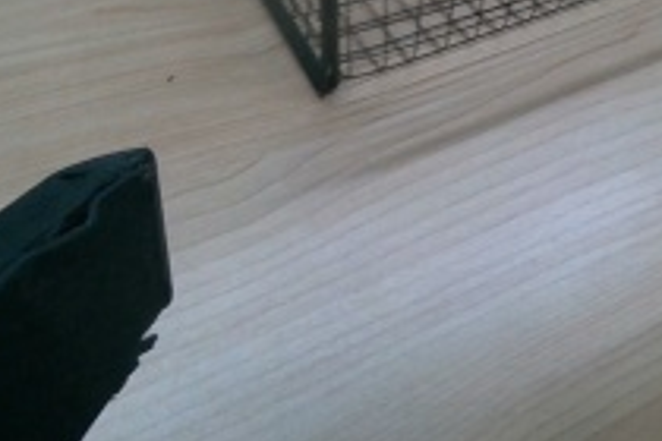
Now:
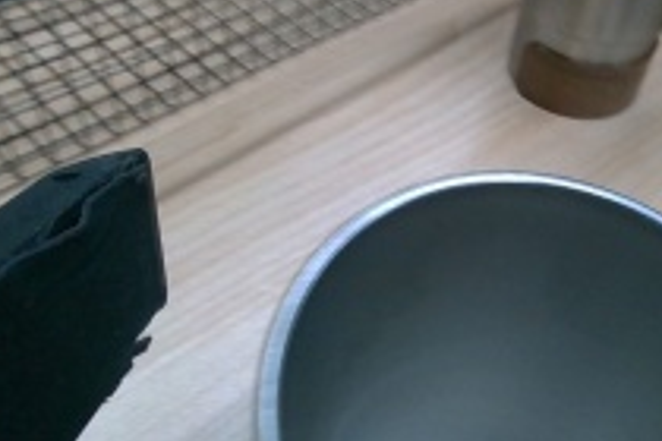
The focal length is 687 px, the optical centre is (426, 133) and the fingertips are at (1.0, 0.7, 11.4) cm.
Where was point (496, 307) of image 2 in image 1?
out of view
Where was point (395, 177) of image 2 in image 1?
out of view
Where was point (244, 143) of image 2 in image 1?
[647, 50]
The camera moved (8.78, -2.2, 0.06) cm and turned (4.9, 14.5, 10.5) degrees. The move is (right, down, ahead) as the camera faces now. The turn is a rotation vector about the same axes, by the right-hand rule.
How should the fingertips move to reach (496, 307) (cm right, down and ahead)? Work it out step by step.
In image 1: out of view, so can't triangulate
Estimated depth ≈ 15.6 cm
Right of the camera = (x − centre x) × depth ÷ focal length = (496 − 426) × 15.6 ÷ 687 = 1.6 cm
Down from the camera = (y − centre y) × depth ÷ focal length = (307 − 133) × 15.6 ÷ 687 = 4.0 cm
Offset = (right, down, depth) − fingertips = (1.6, 4.0, 15.6) − (1.0, 0.7, 11.4) = (0.6, 3.3, 4.2) cm
Between the fingers? no
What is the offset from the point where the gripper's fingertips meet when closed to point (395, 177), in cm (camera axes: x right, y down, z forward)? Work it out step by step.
In image 1: out of view, so can't triangulate
Estimated depth ≈ 28.1 cm
Right of the camera = (x − centre x) × depth ÷ focal length = (395 − 426) × 28.1 ÷ 687 = -1.3 cm
Down from the camera = (y − centre y) × depth ÷ focal length = (177 − 133) × 28.1 ÷ 687 = 1.8 cm
Offset = (right, down, depth) − fingertips = (-1.3, 1.8, 28.1) − (1.0, 0.7, 11.4) = (-2.3, 1.1, 16.7) cm
Between the fingers? no
